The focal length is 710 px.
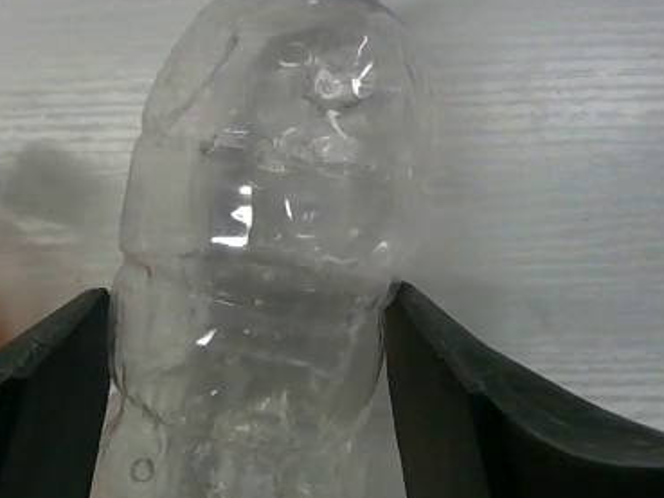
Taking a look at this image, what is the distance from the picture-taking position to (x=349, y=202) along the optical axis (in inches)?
5.56

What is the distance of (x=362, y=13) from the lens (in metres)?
0.14

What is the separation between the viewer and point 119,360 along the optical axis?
5.64 inches

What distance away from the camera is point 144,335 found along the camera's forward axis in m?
0.14

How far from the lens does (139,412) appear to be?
0.15 metres

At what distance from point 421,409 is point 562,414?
0.03 m

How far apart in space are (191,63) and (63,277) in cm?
8.0

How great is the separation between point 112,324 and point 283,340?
3.5 centimetres

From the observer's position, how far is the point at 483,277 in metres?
0.18

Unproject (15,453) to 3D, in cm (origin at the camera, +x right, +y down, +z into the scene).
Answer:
(-4.0, 2.6, 8.8)

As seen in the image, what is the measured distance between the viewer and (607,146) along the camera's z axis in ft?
0.57

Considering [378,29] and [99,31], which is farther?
[99,31]

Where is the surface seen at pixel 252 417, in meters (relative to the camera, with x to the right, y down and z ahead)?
(-0.016, 0.034, 0.146)

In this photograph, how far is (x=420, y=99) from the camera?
0.17 metres

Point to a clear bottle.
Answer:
(263, 191)

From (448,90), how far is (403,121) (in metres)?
0.03

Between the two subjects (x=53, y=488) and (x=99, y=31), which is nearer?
(x=53, y=488)

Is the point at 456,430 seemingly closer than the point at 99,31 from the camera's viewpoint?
Yes
